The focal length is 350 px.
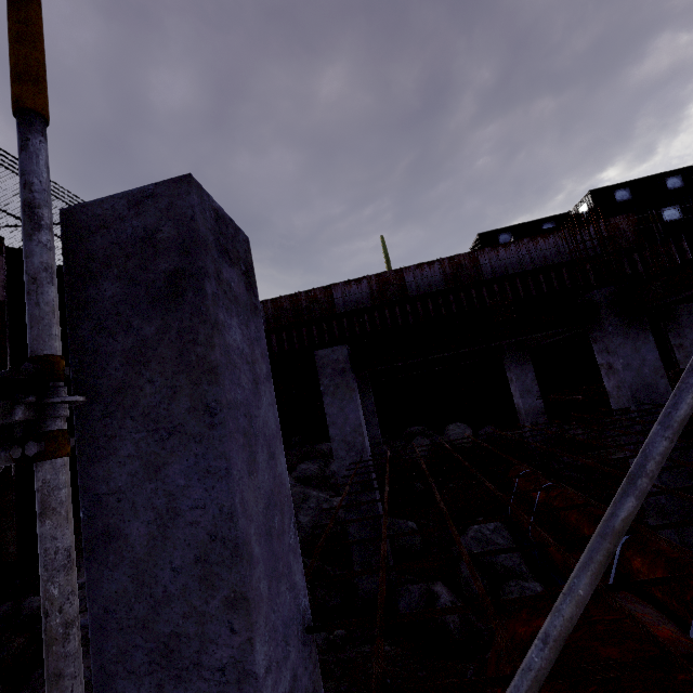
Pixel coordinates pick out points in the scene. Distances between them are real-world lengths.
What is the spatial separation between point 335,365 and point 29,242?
5.34 meters

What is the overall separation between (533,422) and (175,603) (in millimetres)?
11161

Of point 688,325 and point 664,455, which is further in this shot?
point 688,325

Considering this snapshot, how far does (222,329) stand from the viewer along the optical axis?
1.41m

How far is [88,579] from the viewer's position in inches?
49.3

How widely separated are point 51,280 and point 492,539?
8087 millimetres

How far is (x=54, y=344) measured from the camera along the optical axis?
3.42 feet

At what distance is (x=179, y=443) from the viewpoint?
1277mm

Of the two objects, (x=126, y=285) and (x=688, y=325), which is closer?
(x=126, y=285)

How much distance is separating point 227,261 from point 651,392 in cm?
686

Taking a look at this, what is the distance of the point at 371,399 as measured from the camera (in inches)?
436

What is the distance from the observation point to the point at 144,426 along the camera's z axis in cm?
130

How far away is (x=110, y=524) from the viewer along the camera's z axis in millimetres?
1269

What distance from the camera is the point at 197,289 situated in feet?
4.43

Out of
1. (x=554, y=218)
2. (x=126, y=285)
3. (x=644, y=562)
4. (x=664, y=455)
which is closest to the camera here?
(x=664, y=455)

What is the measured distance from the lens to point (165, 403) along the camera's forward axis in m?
1.31

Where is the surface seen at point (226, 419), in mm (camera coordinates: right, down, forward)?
(-443, 271, 1284)

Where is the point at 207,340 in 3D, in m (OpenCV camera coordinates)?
(-0.53, -0.02, 1.32)

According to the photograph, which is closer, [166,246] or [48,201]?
[48,201]

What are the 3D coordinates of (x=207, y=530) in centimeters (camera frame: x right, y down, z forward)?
(-49, 65, 122)

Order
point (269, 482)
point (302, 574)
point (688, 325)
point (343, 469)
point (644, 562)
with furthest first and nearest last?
1. point (688, 325)
2. point (343, 469)
3. point (644, 562)
4. point (302, 574)
5. point (269, 482)

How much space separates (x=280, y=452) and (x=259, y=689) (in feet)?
2.85

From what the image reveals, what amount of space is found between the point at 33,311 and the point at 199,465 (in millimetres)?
705
